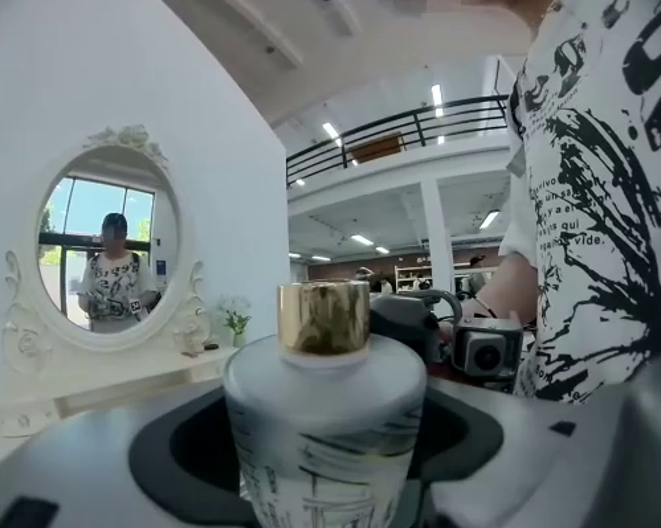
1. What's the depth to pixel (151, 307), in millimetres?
about 505 mm
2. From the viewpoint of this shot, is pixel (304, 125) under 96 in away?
nope
